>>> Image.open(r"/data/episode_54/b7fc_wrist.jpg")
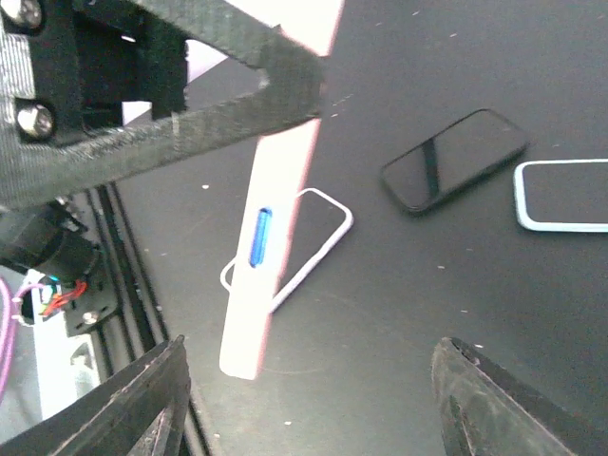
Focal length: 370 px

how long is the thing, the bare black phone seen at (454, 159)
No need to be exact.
16 cm
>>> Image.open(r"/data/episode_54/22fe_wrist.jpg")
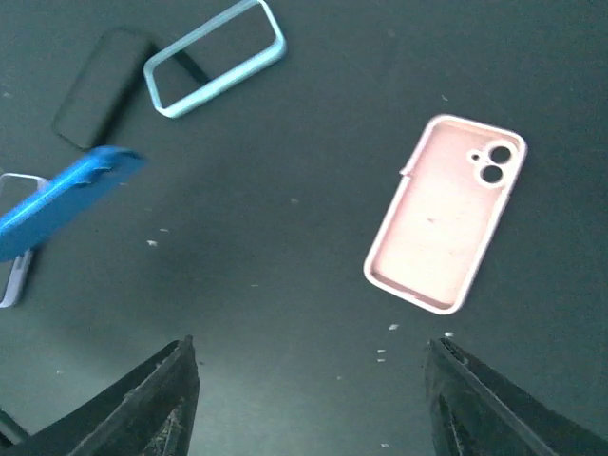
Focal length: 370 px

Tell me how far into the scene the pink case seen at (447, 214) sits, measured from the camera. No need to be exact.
29 cm
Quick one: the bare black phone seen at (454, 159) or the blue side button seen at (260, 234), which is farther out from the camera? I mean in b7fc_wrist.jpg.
the bare black phone
